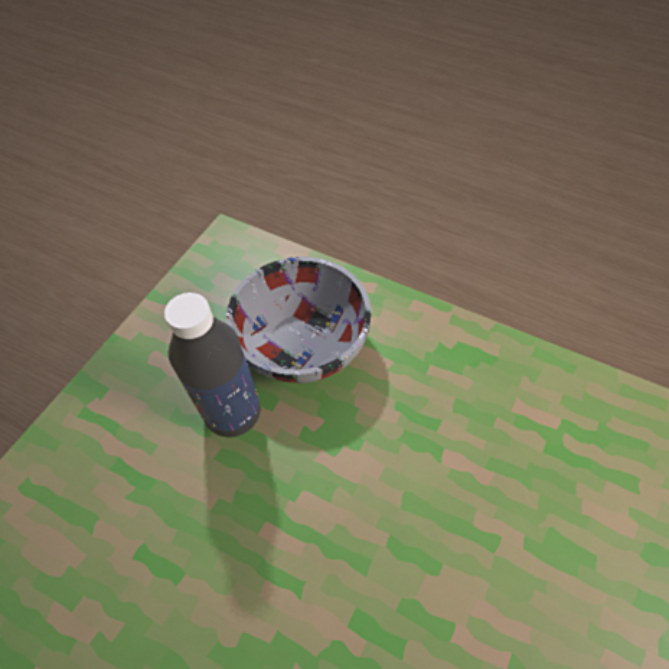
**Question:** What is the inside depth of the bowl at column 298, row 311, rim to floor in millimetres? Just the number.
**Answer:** 50

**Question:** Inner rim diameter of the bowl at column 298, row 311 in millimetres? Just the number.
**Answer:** 125

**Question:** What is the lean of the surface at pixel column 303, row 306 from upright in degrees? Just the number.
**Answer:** 52

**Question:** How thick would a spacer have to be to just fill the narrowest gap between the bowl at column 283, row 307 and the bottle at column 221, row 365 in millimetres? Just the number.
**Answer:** 4

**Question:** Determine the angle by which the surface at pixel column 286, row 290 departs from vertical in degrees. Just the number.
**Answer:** 36

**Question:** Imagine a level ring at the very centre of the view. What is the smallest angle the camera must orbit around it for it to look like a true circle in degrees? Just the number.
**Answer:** 34

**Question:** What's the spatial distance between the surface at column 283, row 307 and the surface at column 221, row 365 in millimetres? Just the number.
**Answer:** 168

